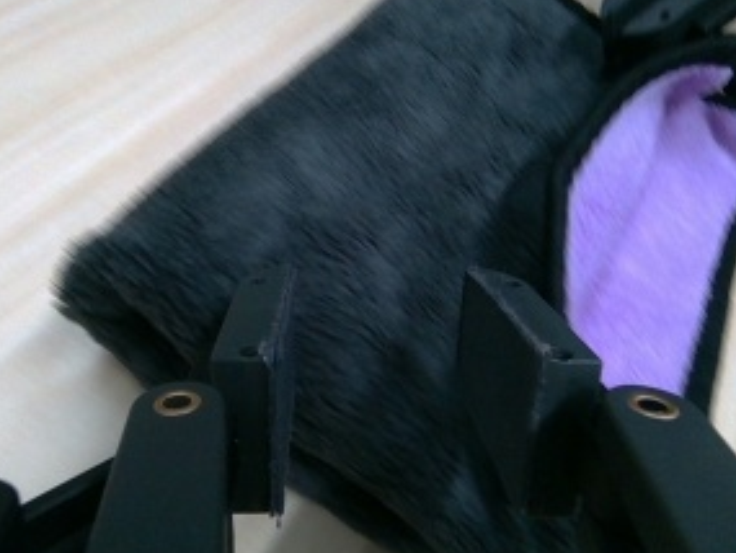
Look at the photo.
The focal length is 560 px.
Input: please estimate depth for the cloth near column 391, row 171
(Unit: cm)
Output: Depth: 16.9 cm.
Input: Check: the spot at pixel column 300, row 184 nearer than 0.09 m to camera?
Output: Nope.
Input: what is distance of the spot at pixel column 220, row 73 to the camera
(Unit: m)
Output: Its depth is about 0.199 m.
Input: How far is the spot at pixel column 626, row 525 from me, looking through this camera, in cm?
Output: That's 6.8 cm.
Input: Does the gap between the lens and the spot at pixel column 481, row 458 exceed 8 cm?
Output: Yep.
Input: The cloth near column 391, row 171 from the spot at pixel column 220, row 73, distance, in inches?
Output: I'd say 3.1 in.
